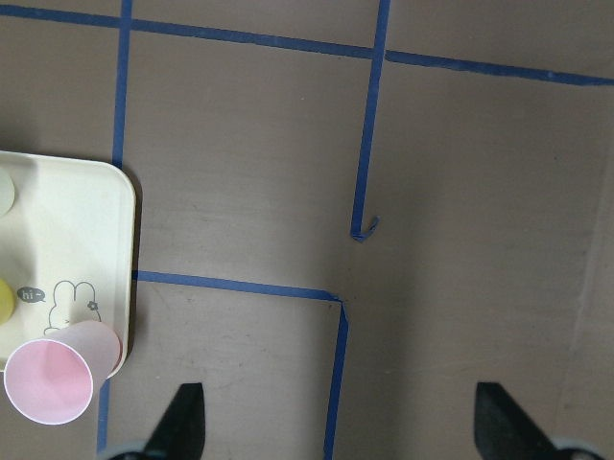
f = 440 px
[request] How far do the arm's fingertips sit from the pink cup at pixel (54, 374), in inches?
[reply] Approximately 15.2 in.
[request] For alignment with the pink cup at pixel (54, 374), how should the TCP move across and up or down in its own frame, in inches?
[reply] Left by 10.3 in and down by 4.4 in.
